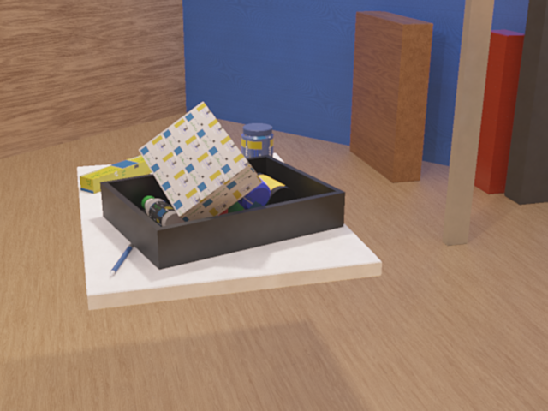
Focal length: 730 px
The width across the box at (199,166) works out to 0.16 meters.
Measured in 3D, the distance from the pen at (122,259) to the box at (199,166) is 0.22 meters.
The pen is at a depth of 1.29 meters.
